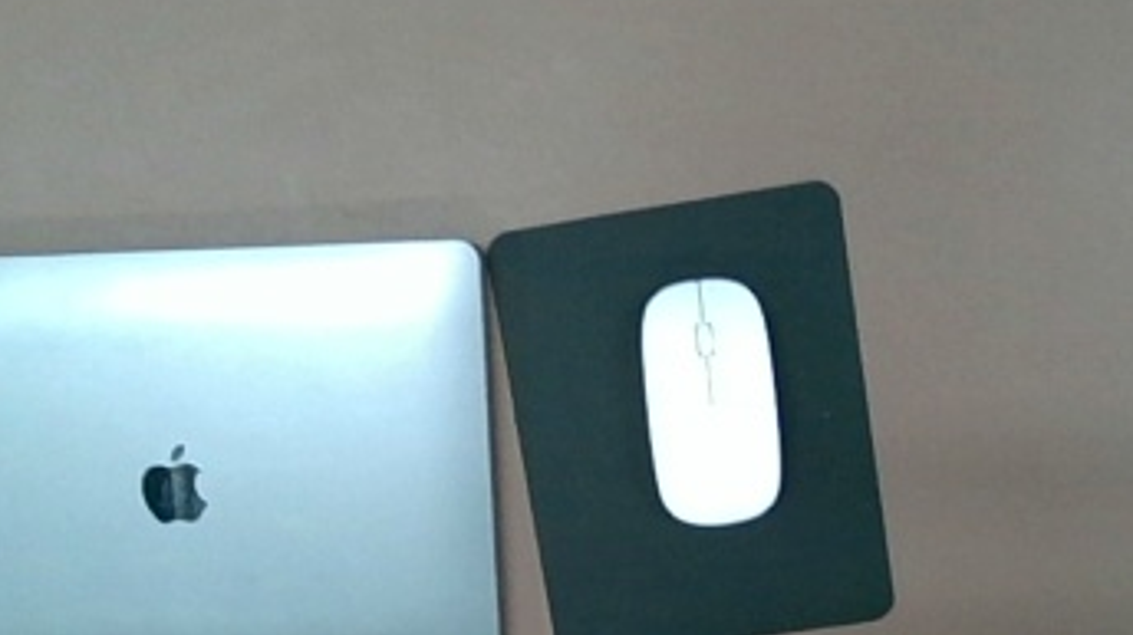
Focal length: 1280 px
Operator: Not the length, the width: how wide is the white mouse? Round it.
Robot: About 2 in
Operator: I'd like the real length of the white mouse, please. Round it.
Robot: About 4 in
